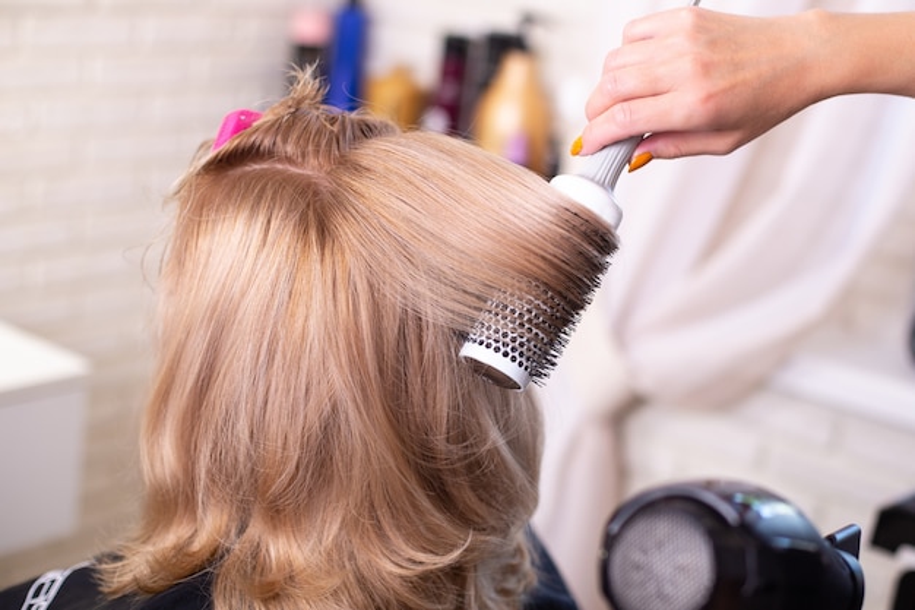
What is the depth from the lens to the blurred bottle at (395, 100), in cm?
212.1
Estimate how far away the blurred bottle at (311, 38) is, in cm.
212.1
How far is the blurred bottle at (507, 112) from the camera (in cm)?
195.4
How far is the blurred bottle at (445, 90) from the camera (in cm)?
205.5
